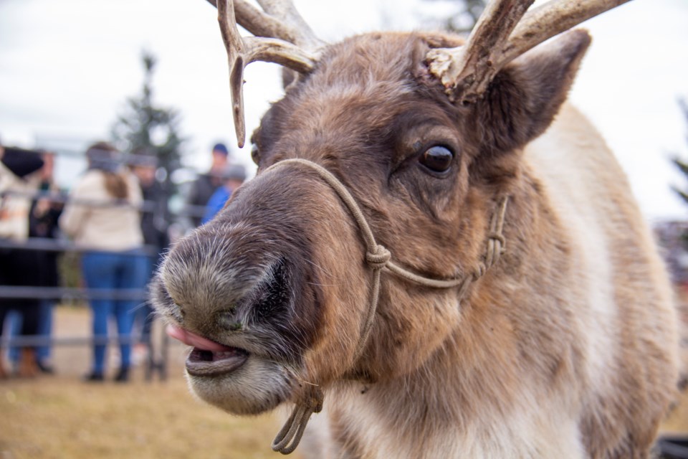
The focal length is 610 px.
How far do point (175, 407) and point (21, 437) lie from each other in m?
1.82

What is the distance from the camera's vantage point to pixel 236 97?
201 cm

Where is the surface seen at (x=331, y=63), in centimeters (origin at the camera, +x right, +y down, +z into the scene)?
(-5, -71, 260)

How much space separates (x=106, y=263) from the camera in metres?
7.92

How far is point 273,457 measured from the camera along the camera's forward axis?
5676 mm

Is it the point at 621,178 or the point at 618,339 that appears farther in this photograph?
the point at 621,178

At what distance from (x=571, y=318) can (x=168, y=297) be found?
181 cm

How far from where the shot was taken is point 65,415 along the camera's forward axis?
6.51 m

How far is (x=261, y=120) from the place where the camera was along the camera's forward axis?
2.61 meters

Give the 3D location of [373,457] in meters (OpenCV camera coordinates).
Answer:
(0.13, 1.02, 2.73)

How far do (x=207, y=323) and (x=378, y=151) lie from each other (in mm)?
910

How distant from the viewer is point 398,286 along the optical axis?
2283 millimetres

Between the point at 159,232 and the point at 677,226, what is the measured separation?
6.29 m

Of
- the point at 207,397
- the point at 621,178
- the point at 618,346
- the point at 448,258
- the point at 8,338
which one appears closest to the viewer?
the point at 207,397

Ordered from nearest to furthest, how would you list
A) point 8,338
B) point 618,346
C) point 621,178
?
1. point 618,346
2. point 621,178
3. point 8,338

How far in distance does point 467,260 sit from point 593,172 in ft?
5.15

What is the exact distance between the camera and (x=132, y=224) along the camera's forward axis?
8117mm

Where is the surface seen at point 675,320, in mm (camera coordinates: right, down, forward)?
(1844, 508, 3398)

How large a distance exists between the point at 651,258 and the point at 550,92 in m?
1.36

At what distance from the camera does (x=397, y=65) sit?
250 cm

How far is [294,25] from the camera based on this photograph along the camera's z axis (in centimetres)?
297

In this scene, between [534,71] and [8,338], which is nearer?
[534,71]

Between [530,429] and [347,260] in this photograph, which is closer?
[347,260]
